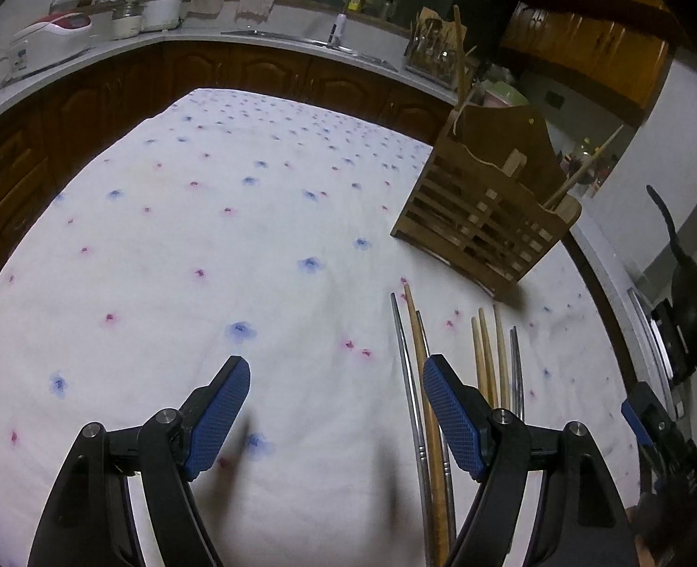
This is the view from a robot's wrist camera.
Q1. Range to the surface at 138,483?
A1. 9.3 centimeters

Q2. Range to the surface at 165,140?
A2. 26.8 centimeters

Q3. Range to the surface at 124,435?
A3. 5.9 centimeters

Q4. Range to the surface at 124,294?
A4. 15.3 centimeters

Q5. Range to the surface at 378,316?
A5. 21.8 centimeters

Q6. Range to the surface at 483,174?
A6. 21.2 centimeters

